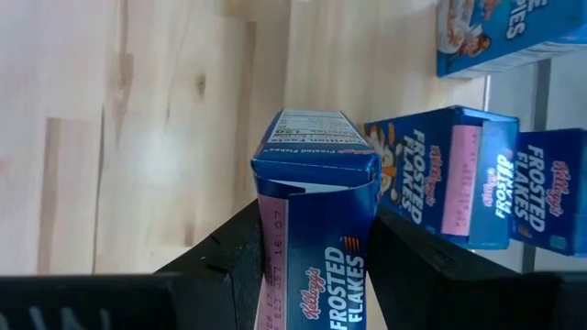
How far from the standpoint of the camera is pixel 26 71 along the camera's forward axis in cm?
25.2

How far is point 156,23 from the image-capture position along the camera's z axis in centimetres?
27.0

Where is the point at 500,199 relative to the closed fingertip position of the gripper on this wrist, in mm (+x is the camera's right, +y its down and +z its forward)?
(94, 0, 39)

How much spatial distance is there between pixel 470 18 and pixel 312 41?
0.414 ft

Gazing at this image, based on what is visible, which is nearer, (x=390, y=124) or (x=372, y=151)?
(x=372, y=151)

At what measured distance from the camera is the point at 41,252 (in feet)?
0.85

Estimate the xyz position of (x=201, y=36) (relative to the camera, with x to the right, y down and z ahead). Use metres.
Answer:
(-0.084, -0.119, 0.278)

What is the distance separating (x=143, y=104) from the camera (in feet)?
0.89

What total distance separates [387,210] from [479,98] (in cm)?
25.8

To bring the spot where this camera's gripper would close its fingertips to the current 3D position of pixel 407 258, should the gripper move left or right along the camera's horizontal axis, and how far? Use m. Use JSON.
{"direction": "right", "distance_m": 0.017}

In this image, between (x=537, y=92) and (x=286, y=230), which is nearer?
(x=286, y=230)

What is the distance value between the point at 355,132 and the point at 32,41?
11.54 inches

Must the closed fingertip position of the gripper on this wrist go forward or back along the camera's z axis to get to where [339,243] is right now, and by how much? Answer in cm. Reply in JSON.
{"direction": "back", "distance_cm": 2.4}

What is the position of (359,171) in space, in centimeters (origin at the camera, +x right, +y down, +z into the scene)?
(1.9, 0.2, 8.5)

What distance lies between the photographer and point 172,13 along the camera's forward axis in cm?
27.3

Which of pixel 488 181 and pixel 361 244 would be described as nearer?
pixel 361 244

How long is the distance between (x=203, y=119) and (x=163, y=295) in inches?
10.31

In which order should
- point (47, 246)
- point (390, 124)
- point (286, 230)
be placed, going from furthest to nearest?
point (47, 246) > point (390, 124) > point (286, 230)

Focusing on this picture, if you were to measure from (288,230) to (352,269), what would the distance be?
0.02m

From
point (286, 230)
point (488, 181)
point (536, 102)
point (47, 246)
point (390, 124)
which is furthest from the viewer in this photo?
point (536, 102)

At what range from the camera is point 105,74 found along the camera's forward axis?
264 millimetres

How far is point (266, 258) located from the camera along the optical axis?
0.09 metres

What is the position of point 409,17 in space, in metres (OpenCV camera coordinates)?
(0.107, -0.132, 0.269)

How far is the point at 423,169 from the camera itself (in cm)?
16.7

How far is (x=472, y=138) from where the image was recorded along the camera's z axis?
0.474ft

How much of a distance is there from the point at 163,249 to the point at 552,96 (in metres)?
1.79

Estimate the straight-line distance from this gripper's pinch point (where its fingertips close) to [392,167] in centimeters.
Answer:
10.6
